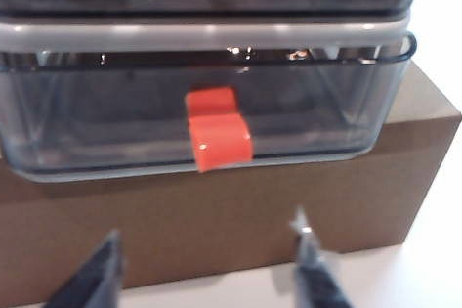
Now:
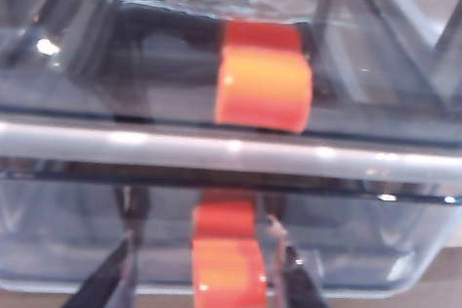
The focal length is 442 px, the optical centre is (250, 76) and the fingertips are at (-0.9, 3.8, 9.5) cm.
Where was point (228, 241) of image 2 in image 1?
[217, 115]
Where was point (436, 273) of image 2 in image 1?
[393, 145]
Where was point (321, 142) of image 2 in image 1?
[277, 20]
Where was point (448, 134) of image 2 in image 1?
[377, 3]
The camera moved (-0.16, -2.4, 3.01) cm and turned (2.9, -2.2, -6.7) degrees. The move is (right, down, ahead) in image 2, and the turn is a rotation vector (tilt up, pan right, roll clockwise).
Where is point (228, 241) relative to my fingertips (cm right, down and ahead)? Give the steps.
Same point in image 1: (217, 115)
Lens distortion: small
Corrected for the turn = (217, 115) rotated by (-2.9, 2.2, 6.7) degrees = (228, 134)
Disparity in y = 134 - 241 = -107 px
Pixels from centre = 134 - 76 = 58 px
Depth = (focal length * move down - pixels from centre * move ahead) / disparity = (442 * (-2.4) - 58 * 3.01) / (-107) = (-1060.8 - 174.58) / (-107) = -1235.38 / (-107) = 11.5 cm
Right of the camera = (x - centre x) * depth / focal length = (228 - 250) * 11.5 / 442 = -0.6 cm
Down from the camera = (y - centre y) * depth / focal length = (241 - 76) * 11.5 / 442 = 4.3 cm
Offset = (right, down, depth) - fingertips = (-0.6, 4.3, 11.5) - (-0.9, 3.8, 9.5) = (0.3, 0.5, 2.0) cm
Between the fingers? no
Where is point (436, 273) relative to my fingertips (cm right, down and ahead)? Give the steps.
Same point in image 1: (393, 145)
Lens distortion: small
Corrected for the turn = (393, 145) rotated by (-2.9, 2.2, 6.7) degrees = (403, 187)
Disparity in y = 187 - 273 = -86 px
Pixels from centre = 187 - 76 = 111 px
Depth = (focal length * move down - pixels from centre * move ahead) / disparity = (442 * (-2.4) - 111 * 3.01) / (-86) = (-1060.8 - 334.11) / (-86) = -1394.91 / (-86) = 16.2 cm
Right of the camera ~ 6.7 cm
Down from the camera ~ 7.1 cm
Offset = (right, down, depth) - fingertips = (6.7, 7.1, 16.2) - (-0.9, 3.8, 9.5) = (7.6, 3.3, 6.7) cm
Between the fingers? no
